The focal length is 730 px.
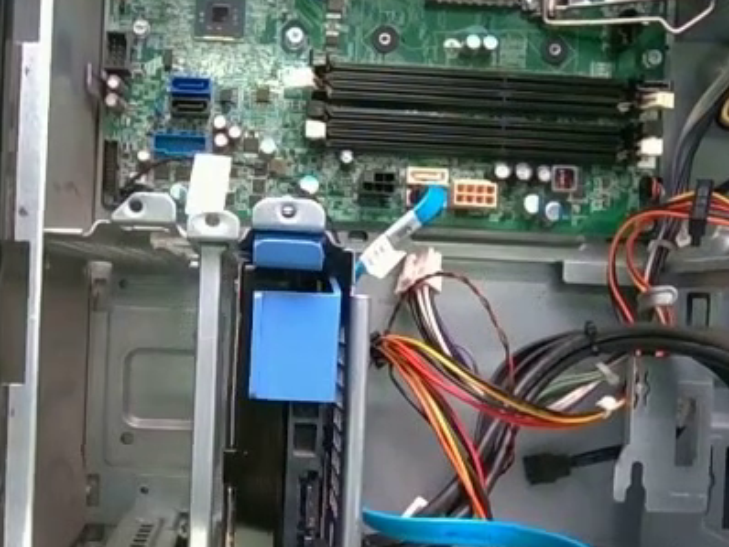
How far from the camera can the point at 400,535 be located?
22.4 cm

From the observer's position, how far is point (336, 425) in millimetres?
187

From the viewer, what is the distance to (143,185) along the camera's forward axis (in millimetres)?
304

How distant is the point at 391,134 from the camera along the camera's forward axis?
31.7 centimetres

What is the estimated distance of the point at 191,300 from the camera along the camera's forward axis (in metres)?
0.323

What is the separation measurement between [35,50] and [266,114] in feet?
0.529

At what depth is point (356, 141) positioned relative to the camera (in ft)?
1.033

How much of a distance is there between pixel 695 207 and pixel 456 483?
0.144m

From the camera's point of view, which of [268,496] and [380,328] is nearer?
[268,496]

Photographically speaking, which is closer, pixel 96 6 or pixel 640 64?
pixel 96 6

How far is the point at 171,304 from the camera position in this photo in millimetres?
321

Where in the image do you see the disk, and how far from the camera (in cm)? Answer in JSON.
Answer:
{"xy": [295, 343], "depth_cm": 17.4}

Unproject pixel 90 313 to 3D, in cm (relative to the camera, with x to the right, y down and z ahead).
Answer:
(-12.3, 1.8, 31.4)

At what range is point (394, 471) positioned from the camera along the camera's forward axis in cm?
33.1

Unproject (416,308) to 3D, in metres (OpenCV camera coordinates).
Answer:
(0.022, 0.015, 0.315)

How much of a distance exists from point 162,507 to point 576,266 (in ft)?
0.706

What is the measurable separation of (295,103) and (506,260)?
0.118 meters

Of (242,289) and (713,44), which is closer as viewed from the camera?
(242,289)
